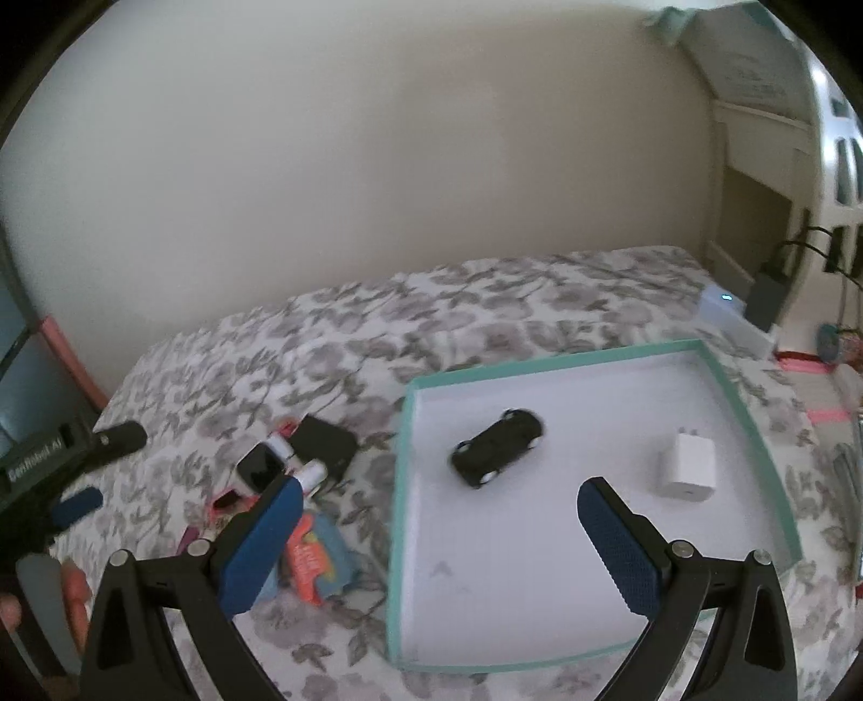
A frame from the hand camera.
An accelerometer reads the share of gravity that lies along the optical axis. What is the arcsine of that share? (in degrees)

40 deg

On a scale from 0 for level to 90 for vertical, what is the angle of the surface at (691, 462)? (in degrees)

2 deg

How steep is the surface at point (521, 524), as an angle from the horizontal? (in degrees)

0 deg

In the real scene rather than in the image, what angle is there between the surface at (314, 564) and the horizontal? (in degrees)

14 deg

